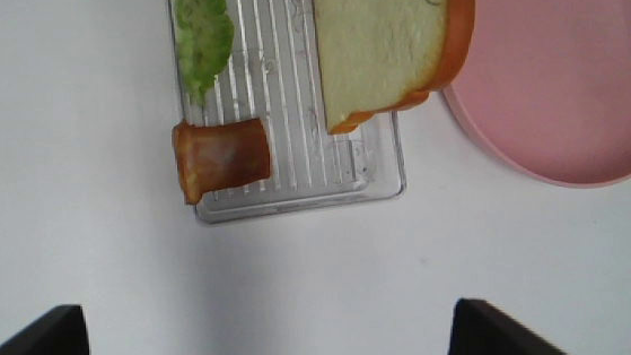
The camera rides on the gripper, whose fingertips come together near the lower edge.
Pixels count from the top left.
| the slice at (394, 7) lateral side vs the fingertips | right |
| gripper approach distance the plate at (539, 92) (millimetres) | 314 |
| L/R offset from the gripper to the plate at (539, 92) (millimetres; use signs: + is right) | 206 |
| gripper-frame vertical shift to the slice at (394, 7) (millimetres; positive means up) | 60 |
